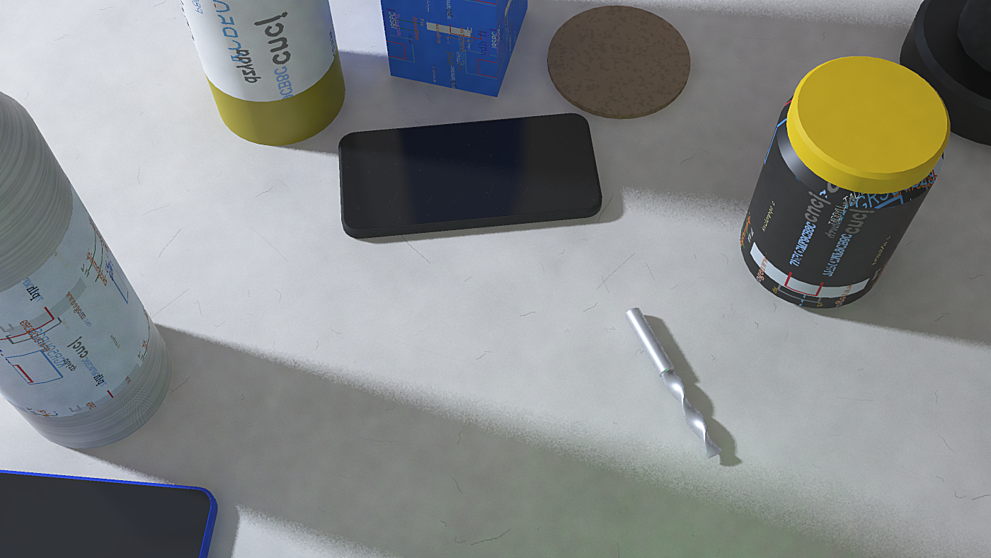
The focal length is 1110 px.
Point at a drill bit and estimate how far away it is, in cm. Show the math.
Location: (669, 377)
Endpoints: (630, 309), (715, 455)
Apparent size = √((715 − 630)² + (455 − 309)²) = 169 px
True size ≈ 8.6 cm
Distance from the camera = focal length × true size ÷ apparent size = 1110 × 8.6 ÷ 169 = 56.5 cm
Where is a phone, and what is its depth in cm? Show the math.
Location: (467, 175)
Endpoints: (339, 187), (595, 163)
Apparent size = √((595 − 339)² + (187 − 163)²) = 257 px
True size ≈ 14.3 cm
Distance from the camera = focal length × true size ÷ apparent size = 1110 × 14.3 ÷ 257 = 61.8 cm
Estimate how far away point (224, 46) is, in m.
0.571
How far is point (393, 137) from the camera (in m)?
0.633
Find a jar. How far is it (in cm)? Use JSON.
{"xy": [843, 180], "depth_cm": 48.9}
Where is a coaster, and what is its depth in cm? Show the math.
Location: (619, 61)
Endpoints: (547, 62), (690, 62)
Apparent size = 690 − 547 = 143 px
True size ≈ 8.6 cm
Distance from the camera = focal length × true size ÷ apparent size = 1110 × 8.6 ÷ 143 = 66.8 cm
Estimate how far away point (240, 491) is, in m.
0.537
